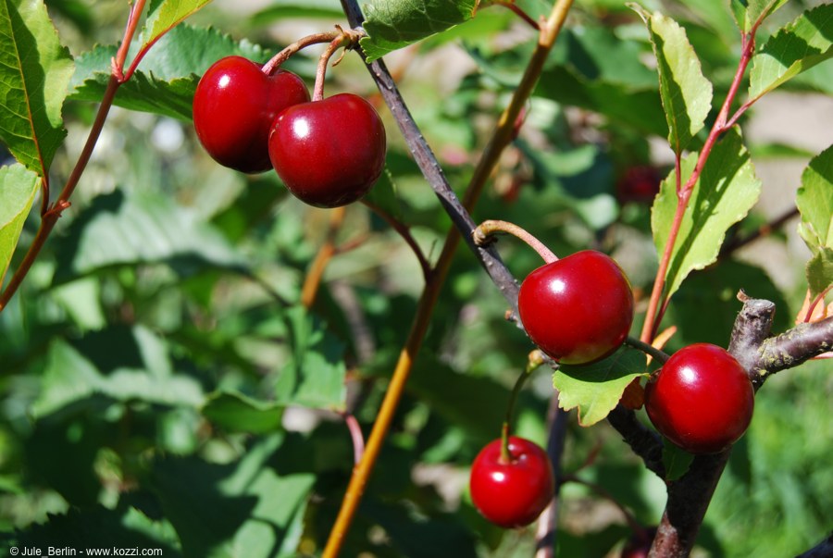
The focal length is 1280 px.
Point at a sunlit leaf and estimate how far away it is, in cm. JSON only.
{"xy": [704, 208], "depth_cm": 23.6}
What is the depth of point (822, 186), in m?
0.23
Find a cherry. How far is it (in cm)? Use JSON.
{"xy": [242, 110], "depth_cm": 21.2}
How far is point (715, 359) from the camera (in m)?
0.21
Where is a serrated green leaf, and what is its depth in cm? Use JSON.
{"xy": [160, 71], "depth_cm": 26.0}
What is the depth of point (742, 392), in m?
0.20
